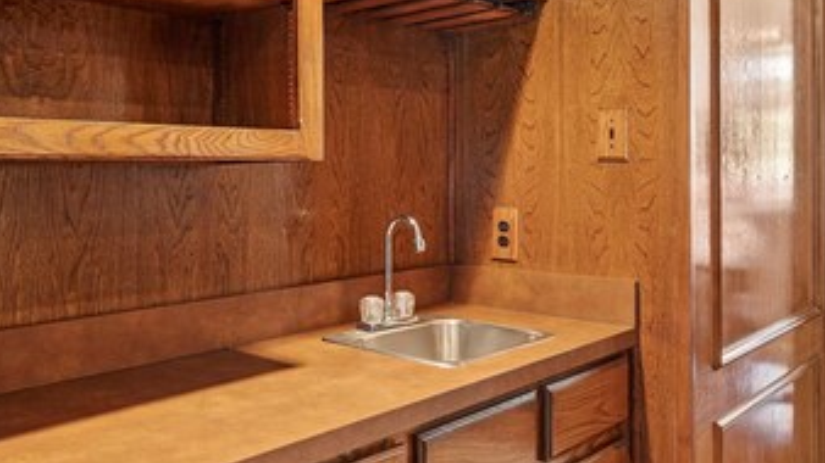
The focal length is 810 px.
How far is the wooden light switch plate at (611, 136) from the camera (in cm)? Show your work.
Opposite edges: (613, 109), (613, 162)
Real size ≈ 13.0 cm
Size in the image = 162 − 109 = 53 px
Depth = focal length × real size / size in the image = 810 × 13.0 / 53 = 198.7 cm
